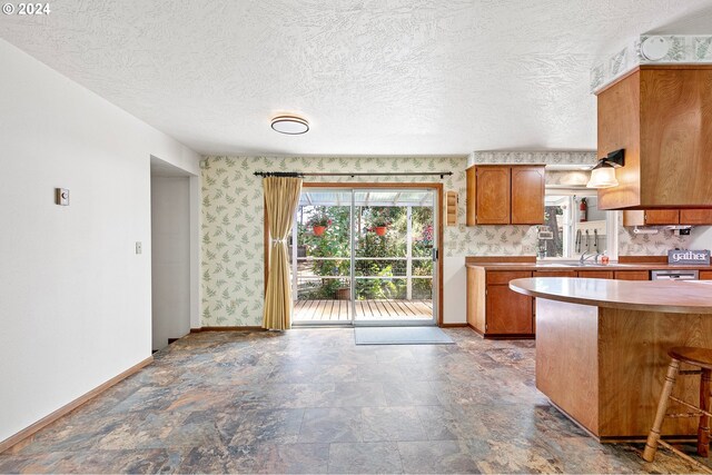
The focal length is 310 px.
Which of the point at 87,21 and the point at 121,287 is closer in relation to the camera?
the point at 87,21

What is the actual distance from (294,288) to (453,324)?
254 centimetres

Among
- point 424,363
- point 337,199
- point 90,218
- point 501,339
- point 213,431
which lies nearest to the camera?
point 213,431

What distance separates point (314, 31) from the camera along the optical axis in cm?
175

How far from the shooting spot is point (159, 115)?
2910 mm

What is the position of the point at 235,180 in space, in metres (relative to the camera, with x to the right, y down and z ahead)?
(-1.67, -0.79, 4.32)

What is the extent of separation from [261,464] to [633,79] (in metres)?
3.11

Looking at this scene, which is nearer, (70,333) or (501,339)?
(70,333)

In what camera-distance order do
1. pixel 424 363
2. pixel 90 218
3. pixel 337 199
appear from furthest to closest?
1. pixel 337 199
2. pixel 424 363
3. pixel 90 218

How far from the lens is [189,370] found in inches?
117

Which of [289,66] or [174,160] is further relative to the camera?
[174,160]

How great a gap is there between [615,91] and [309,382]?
10.2ft

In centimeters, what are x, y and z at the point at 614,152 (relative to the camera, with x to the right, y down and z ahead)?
(166, -54, 200)

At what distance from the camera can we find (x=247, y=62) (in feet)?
6.72

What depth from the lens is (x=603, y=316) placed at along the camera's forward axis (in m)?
1.85

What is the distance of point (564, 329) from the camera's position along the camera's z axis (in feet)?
7.04

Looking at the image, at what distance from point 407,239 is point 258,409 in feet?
10.8

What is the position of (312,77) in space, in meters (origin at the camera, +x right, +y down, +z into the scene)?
(-0.31, -1.14, 2.21)

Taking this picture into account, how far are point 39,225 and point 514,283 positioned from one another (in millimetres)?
3263

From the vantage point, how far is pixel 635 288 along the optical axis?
201cm

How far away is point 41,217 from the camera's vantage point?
2.05 m

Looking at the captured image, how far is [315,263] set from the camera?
494 centimetres

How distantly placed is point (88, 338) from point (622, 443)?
3.72 metres
